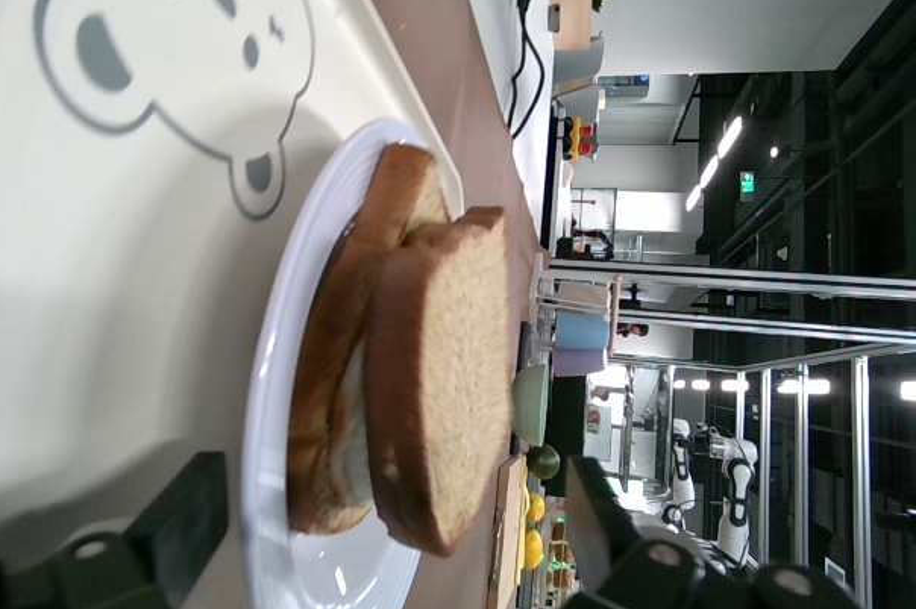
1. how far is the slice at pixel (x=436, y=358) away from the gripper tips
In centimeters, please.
4.0 cm.
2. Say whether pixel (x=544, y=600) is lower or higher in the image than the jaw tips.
Lower.
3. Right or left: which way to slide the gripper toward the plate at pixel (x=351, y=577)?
Left.
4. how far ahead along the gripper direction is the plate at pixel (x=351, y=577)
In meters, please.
0.070 m.
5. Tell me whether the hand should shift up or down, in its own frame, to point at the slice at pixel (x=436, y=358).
Up.
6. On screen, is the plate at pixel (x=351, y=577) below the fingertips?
Yes.
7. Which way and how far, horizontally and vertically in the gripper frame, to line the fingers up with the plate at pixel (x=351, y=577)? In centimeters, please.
2.5 cm to the left and 7.2 cm down.
